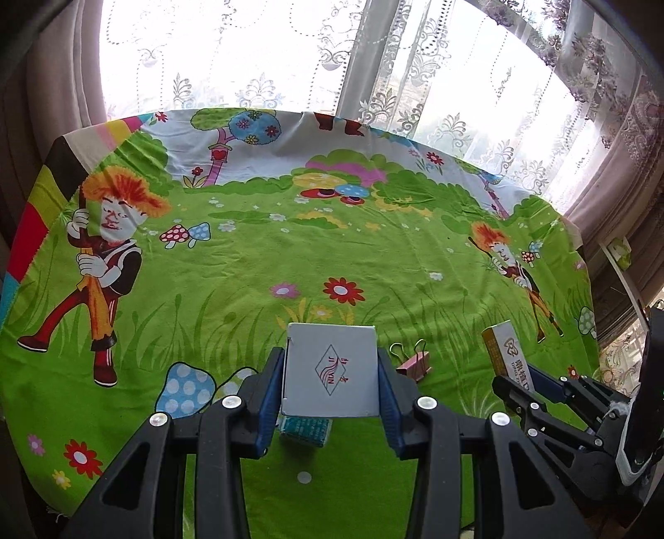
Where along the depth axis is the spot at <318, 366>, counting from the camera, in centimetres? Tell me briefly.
Measured from the camera, the spot at <318, 366> is 10.1 centimetres away.
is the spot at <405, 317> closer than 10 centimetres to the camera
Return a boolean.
False
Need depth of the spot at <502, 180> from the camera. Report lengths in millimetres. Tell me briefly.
The camera is separated from the spot at <502, 180> by 509 millimetres.
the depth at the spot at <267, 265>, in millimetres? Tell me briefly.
In camera coordinates, the spot at <267, 265> has a depth of 254 millimetres.
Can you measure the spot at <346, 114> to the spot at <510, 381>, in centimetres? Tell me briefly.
The distance from the spot at <346, 114> to the spot at <510, 381> is 59.0 centimetres.
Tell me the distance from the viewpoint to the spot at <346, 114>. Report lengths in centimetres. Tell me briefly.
The spot at <346, 114> appears at a camera distance of 49.2 centimetres.
